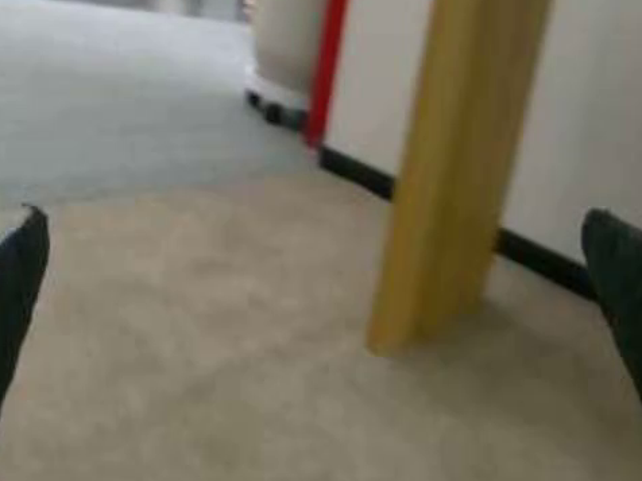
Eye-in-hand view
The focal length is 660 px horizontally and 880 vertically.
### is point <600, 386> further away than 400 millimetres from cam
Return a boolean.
true

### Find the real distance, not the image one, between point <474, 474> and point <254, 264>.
490 millimetres

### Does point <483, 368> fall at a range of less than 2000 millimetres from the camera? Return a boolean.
true

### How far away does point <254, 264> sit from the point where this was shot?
1144 millimetres

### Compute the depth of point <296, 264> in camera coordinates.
1191 millimetres

